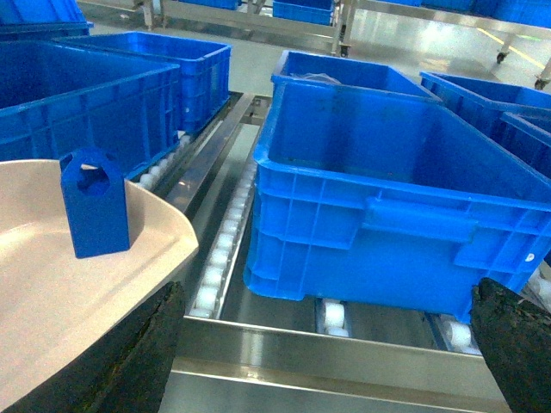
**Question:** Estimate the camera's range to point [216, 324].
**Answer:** That's 33.8cm.

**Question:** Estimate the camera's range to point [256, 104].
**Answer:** That's 110.6cm.

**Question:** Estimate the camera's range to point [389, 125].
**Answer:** That's 69.4cm.

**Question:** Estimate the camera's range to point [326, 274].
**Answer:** That's 37.8cm.

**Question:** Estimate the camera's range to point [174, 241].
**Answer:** That's 33.2cm.

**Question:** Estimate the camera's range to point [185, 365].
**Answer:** That's 36.5cm.

